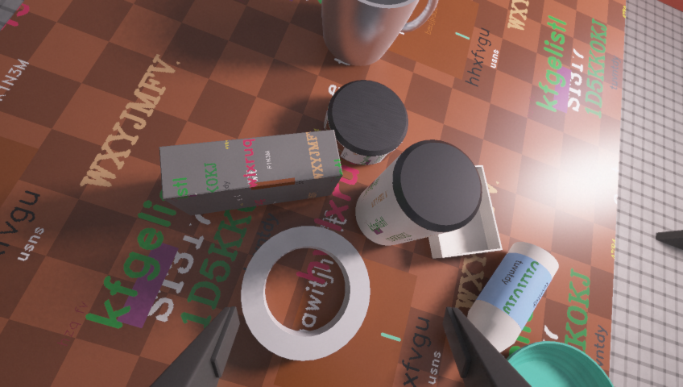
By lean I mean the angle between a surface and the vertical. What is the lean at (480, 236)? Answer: 89°
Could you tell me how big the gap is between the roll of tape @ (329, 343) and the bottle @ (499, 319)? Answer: 9.1 cm
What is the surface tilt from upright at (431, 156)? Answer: 90°
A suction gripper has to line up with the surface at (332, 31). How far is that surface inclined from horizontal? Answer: 83°
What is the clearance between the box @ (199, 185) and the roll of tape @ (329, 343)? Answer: 3.0 cm
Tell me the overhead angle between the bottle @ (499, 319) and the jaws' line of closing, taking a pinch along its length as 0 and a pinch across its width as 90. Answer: 48°
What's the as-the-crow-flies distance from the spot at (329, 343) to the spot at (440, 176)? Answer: 16.8 cm
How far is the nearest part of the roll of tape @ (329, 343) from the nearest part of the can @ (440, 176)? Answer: 2.0 cm
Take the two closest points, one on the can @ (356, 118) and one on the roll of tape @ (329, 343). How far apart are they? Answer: 7.9 cm
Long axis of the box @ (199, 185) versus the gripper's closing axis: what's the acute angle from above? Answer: 11°
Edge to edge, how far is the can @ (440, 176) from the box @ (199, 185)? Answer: 2.8 cm
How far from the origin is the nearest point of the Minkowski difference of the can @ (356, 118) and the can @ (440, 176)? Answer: 2.1 cm
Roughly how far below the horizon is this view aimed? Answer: 73°
